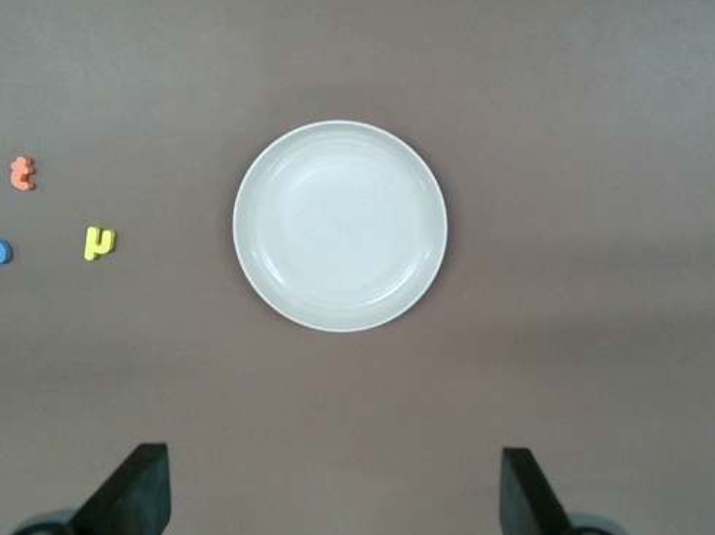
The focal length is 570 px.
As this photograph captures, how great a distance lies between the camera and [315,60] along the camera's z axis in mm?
514

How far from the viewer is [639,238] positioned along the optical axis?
53.7 cm

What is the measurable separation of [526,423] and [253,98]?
423mm

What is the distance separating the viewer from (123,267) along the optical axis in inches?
22.22

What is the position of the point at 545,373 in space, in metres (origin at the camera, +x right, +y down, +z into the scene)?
(0.191, 0.108, 0.569)

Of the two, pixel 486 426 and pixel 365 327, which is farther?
pixel 486 426

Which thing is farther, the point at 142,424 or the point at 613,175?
the point at 142,424

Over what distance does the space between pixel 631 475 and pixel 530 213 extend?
30.4 centimetres

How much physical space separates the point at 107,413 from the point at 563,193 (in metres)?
0.515

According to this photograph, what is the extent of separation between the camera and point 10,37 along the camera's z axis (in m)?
0.519

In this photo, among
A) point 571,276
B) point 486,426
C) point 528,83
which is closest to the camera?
point 528,83

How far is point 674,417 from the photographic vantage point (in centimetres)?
57.4

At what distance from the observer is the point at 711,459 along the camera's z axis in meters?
0.581

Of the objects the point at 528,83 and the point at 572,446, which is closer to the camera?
the point at 528,83

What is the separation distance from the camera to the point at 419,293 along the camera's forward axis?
538mm

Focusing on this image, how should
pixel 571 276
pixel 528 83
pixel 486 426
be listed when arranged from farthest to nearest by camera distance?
1. pixel 486 426
2. pixel 571 276
3. pixel 528 83

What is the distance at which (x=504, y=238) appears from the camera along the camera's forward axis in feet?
1.778

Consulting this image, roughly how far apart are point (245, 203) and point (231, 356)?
16.1cm

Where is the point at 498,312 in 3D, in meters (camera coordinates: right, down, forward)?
(0.140, 0.045, 0.558)

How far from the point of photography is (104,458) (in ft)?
2.007

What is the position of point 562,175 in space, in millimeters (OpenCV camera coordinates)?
(195, -87, 527)

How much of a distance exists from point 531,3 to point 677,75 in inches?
5.96

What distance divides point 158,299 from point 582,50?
47.1cm
